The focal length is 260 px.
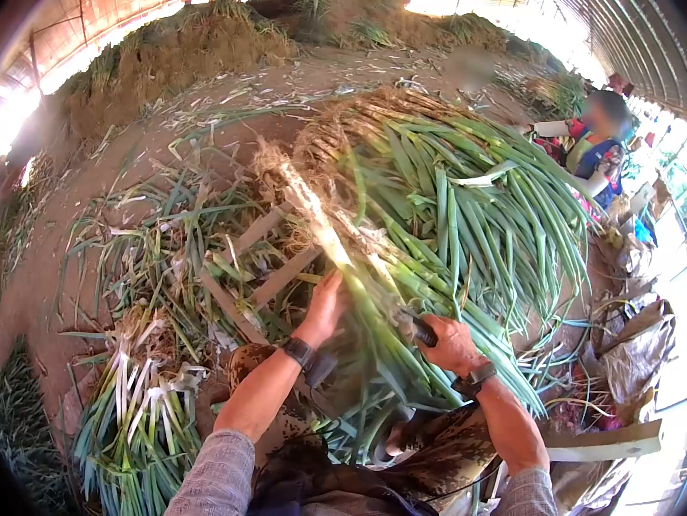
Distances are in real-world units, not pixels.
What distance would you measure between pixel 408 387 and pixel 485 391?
0.24 metres

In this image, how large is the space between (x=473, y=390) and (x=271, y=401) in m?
0.34

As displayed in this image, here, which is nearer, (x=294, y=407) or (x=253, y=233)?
(x=294, y=407)

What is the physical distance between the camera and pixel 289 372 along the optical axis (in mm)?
409

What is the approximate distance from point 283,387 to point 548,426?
1.15 meters

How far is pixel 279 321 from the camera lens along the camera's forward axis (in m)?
0.94

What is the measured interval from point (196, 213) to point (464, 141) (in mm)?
1132

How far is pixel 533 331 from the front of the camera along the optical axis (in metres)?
0.97

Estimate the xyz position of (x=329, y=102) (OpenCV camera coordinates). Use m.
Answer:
(-0.117, -1.174, 1.749)

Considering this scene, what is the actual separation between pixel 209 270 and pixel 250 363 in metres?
0.38

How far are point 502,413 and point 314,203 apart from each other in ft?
1.66

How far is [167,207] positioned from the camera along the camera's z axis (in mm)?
1121

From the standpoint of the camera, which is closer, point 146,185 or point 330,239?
point 330,239

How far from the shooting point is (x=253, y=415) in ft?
1.09

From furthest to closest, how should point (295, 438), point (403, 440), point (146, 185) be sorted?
point (146, 185) > point (403, 440) > point (295, 438)

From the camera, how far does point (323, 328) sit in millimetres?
465

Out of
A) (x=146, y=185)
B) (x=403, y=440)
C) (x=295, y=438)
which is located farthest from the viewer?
(x=146, y=185)

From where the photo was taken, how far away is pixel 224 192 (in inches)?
48.80

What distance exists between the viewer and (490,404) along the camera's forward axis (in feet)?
1.11

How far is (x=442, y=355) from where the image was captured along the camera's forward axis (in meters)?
0.42

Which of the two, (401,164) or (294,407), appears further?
(401,164)

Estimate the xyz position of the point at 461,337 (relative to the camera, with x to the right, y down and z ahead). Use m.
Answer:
(0.213, 0.144, 0.428)

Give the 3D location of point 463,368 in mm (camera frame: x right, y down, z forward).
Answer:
(207, 192, 396)
